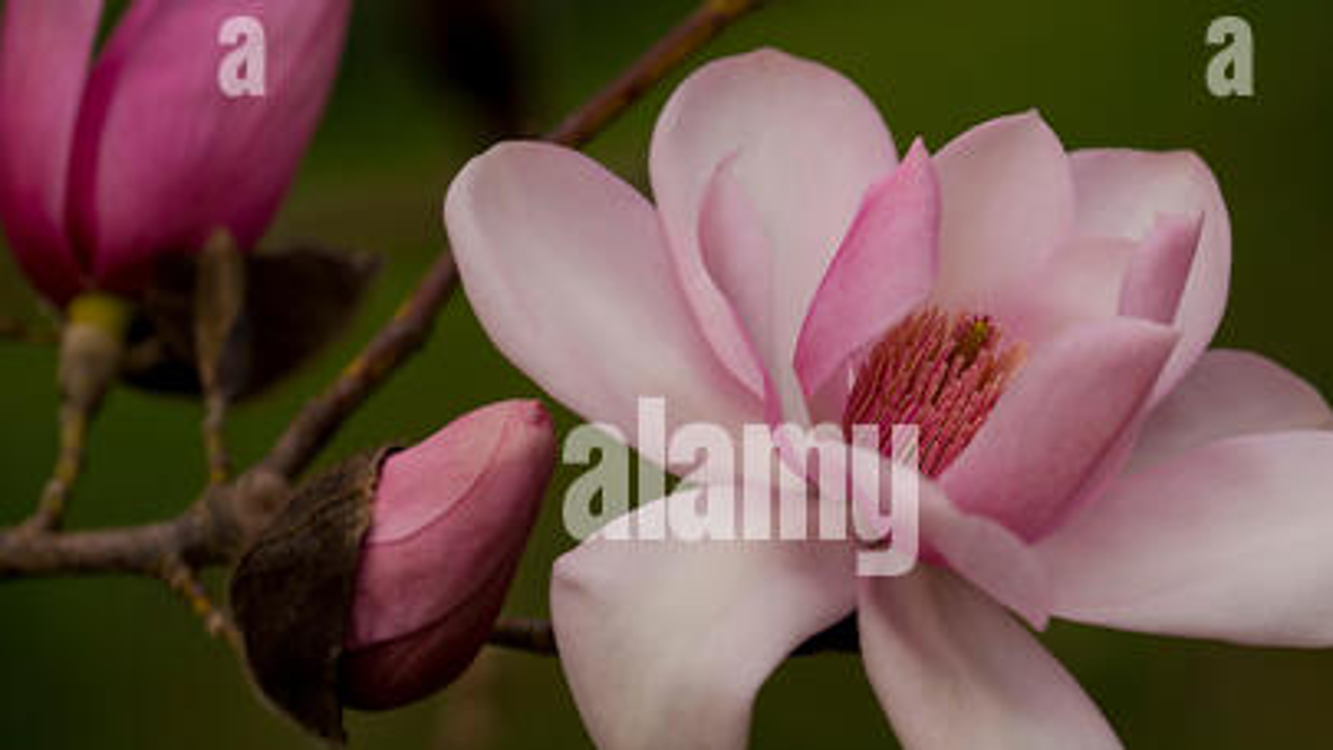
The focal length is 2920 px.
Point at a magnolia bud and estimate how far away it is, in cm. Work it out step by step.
Pixel: (393, 567)
Endpoints: (264, 692), (548, 416)
Span in the image = sqrt((548 - 264)**2 + (692 - 416)**2) = 396 px
True span ~ 5.3 cm
Depth = focal length * true span / span in the image = 2920 * 5.3 / 396 = 39.1 cm
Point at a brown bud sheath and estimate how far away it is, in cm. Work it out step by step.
Pixel: (307, 593)
Endpoints: (284, 712), (330, 468)
Span in the image = sqrt((330 - 284)**2 + (712 - 468)**2) = 248 px
True span ~ 3.3 cm
Depth = focal length * true span / span in the image = 2920 * 3.3 / 248 = 38.9 cm
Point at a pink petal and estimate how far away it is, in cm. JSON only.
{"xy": [1262, 544], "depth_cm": 39.9}
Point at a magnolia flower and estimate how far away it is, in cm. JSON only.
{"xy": [1002, 449], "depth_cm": 37.9}
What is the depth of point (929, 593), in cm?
40.0
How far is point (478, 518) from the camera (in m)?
0.382
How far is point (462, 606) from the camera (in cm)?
38.8
